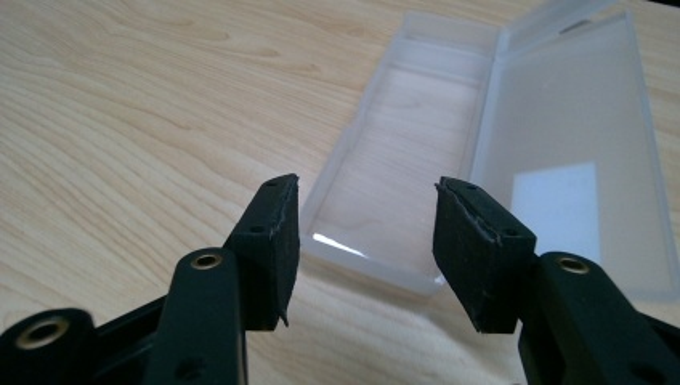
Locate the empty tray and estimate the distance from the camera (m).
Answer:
[406,153], 0.211 m

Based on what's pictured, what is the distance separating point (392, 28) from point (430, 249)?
0.655ft

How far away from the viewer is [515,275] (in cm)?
7.3

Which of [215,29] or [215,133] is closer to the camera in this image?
[215,133]

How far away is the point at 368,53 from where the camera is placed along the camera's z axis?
26.8cm

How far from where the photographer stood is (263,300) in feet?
0.248

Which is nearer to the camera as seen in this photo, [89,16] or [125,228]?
[125,228]

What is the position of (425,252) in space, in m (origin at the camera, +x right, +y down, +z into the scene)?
(0.043, 0.030, 0.175)

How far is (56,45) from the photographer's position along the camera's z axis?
0.277 meters

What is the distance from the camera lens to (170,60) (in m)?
0.265

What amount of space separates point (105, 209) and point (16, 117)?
0.113m

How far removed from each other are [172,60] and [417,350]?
26.1cm

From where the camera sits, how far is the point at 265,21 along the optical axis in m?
0.295

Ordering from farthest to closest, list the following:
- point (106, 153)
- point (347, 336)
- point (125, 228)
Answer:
point (106, 153) > point (125, 228) > point (347, 336)

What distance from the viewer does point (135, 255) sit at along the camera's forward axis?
0.570 feet

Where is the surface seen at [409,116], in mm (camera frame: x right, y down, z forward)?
(46, -50, 229)

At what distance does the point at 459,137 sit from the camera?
0.219 meters

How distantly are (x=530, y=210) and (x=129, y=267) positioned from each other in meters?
0.190
